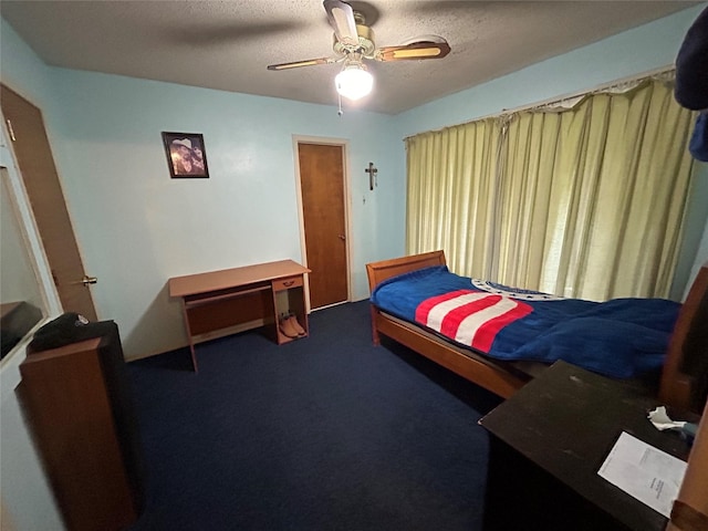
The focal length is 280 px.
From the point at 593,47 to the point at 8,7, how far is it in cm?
351

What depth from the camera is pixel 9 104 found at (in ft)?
4.78

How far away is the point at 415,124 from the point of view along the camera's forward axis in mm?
3480

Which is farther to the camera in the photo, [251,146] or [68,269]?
[251,146]

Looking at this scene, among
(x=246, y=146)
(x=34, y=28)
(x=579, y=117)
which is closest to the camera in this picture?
(x=34, y=28)

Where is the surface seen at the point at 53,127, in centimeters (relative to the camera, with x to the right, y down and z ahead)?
(-214, -98, 201)

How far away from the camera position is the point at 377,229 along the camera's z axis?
157 inches

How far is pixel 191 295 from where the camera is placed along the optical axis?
2396mm

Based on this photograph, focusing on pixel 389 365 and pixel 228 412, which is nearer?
pixel 228 412

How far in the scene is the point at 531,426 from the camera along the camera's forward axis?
0.90 m

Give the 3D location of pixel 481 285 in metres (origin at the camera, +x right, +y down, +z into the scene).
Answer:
(1.16, 0.19, 2.57)

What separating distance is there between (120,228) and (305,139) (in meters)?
1.99

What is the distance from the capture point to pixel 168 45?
6.10 ft

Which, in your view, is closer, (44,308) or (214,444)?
(44,308)

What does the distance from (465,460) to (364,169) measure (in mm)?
3173

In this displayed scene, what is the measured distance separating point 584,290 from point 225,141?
347 cm

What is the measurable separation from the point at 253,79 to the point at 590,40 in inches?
101

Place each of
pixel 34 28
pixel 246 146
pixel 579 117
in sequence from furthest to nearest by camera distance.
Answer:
pixel 246 146
pixel 579 117
pixel 34 28

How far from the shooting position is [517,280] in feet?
8.87

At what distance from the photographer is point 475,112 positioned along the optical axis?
284 centimetres

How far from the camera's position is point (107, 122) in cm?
229

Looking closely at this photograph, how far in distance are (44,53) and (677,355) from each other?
3755mm

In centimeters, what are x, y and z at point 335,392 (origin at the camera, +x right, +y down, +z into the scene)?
(-14, 97, 217)
